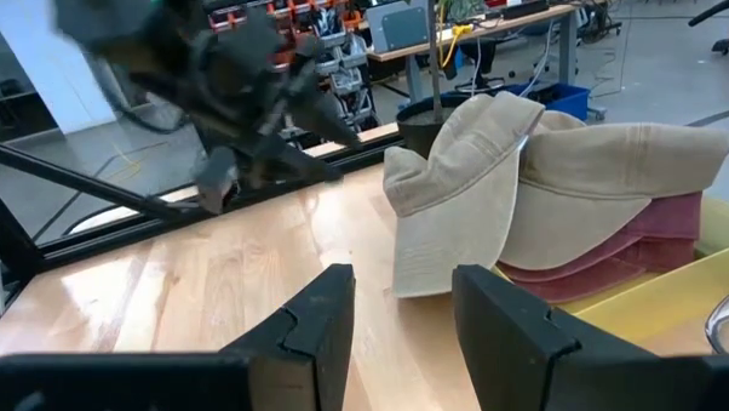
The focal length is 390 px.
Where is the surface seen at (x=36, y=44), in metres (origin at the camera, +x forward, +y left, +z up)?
(4.140, 3.472, 1.706)

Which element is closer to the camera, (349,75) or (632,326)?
(632,326)

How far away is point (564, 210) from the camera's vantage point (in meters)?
0.31

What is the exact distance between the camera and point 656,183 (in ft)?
0.97

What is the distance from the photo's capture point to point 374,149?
2.255ft

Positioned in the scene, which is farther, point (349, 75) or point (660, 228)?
point (349, 75)

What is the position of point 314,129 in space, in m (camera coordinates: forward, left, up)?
(0.366, 0.047, 0.071)

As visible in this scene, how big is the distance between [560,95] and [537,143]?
293.0 cm

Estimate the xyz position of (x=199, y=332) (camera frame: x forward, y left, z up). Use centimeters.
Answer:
(40.3, 17.1, -13.1)

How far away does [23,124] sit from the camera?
450.8cm

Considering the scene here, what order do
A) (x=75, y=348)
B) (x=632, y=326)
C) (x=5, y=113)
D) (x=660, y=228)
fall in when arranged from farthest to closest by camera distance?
(x=5, y=113)
(x=75, y=348)
(x=660, y=228)
(x=632, y=326)

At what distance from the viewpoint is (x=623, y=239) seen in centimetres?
32.2

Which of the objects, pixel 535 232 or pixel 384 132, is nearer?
pixel 535 232

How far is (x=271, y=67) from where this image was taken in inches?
11.75

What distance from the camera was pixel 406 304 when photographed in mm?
374

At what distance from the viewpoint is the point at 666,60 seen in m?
3.31

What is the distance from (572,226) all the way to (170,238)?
55.6 cm

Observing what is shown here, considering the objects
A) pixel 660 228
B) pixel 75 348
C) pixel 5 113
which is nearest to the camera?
pixel 660 228

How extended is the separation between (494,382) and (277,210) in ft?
1.82

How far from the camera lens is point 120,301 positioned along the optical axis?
0.48 meters

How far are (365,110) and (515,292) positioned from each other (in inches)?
96.37

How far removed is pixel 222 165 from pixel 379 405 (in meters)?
0.21

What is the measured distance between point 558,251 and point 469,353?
0.26 meters
